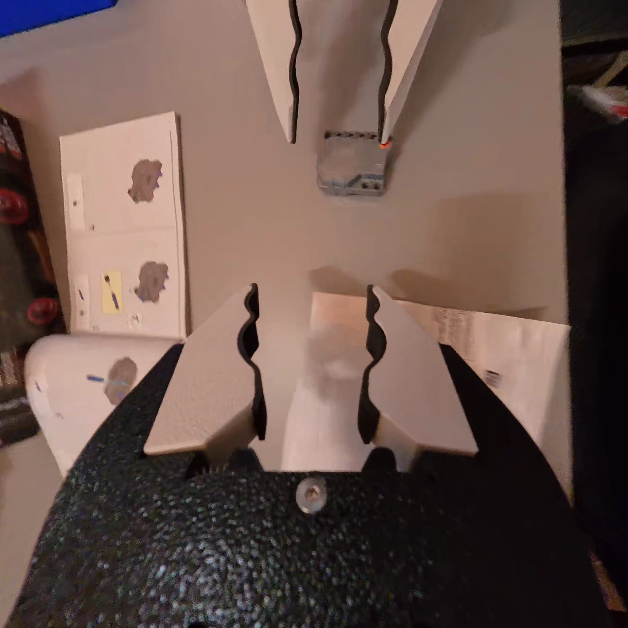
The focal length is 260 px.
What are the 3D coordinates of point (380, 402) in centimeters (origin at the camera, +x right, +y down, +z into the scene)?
(1.8, 2.4, 7.2)

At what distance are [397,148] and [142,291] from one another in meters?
0.244

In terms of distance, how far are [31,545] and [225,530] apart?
43.0cm

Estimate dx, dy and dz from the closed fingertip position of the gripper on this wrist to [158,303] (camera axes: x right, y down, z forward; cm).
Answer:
(-14.0, 0.5, 8.4)

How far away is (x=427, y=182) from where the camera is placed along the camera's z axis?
0.625ft

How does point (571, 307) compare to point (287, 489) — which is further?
point (571, 307)

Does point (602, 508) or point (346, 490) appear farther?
point (602, 508)

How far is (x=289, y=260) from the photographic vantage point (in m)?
0.214

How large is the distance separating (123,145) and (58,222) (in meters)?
0.103

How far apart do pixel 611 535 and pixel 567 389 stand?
0.349 ft

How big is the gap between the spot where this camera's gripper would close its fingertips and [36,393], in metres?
0.258

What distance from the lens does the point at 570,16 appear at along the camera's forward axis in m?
0.199

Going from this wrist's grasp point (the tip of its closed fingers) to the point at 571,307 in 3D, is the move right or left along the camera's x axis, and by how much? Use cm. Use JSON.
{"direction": "right", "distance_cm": 17.6}

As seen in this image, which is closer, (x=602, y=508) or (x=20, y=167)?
(x=602, y=508)

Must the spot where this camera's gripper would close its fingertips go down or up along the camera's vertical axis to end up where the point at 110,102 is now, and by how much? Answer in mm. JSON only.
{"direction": "up", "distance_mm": 178}

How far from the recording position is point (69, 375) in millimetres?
214

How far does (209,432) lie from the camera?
64 millimetres

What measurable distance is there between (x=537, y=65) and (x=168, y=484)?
29.1 centimetres

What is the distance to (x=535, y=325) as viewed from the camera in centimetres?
15.5

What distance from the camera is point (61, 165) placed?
0.254 meters

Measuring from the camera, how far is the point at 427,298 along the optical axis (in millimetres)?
195

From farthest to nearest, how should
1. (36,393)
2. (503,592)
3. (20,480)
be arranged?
(20,480) → (36,393) → (503,592)

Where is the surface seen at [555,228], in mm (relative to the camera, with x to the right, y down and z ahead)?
(161, -57, 176)

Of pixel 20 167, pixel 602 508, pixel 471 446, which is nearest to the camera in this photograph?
pixel 471 446

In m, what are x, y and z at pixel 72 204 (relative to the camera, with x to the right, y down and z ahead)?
(-0.230, -0.105, 0.251)

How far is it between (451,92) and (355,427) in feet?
0.817

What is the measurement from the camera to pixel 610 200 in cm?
17.3
